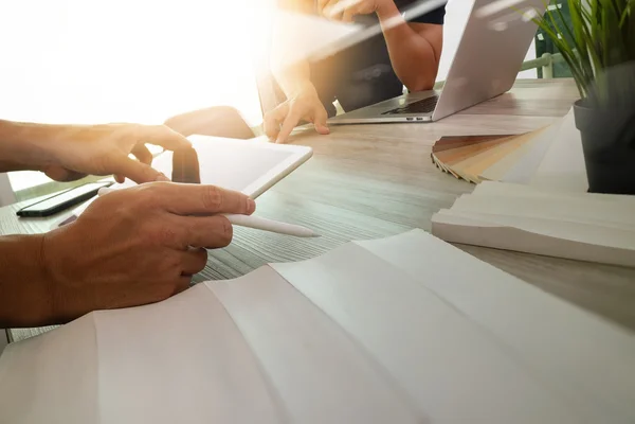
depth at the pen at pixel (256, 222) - 0.401 m
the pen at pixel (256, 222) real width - 0.008 m
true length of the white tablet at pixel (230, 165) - 0.254 m
